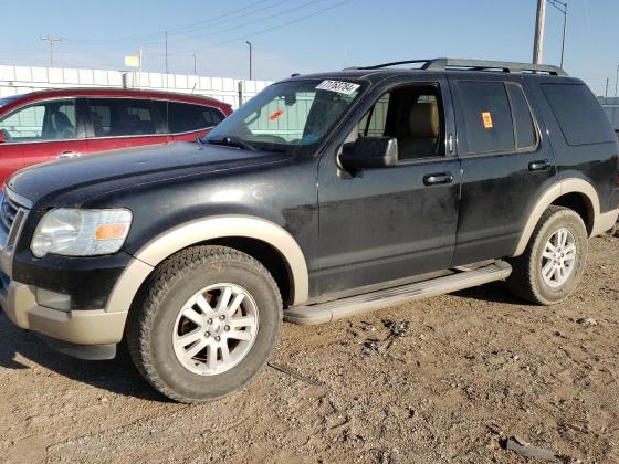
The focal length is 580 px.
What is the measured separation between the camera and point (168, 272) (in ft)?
9.81

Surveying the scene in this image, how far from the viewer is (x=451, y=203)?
4026mm

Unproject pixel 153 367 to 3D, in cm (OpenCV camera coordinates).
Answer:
(-81, 70, 301)

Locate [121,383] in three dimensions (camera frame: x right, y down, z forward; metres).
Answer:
(-1.12, 0.90, 3.45)

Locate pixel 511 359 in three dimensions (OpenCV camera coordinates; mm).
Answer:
(1330, 841, 3866)

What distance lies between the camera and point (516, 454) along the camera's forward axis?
2804 mm

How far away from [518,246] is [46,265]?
3.41 meters

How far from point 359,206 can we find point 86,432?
1.97m

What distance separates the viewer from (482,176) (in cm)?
416

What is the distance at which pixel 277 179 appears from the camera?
3320mm

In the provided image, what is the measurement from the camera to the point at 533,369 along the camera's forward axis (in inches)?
146

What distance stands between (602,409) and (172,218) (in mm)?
2555

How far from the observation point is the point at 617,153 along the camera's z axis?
5194 mm

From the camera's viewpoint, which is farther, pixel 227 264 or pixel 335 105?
pixel 335 105

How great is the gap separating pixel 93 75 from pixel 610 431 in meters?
15.0

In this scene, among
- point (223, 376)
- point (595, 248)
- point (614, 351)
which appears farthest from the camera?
point (595, 248)

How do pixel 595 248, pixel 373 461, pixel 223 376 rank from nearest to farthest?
pixel 373 461
pixel 223 376
pixel 595 248

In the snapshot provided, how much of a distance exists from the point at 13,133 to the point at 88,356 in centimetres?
443

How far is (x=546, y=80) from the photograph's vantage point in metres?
4.86

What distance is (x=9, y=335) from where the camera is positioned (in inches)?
161

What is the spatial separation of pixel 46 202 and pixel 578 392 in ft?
10.3

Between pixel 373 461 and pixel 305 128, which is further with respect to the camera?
pixel 305 128

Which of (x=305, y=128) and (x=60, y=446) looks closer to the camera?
(x=60, y=446)
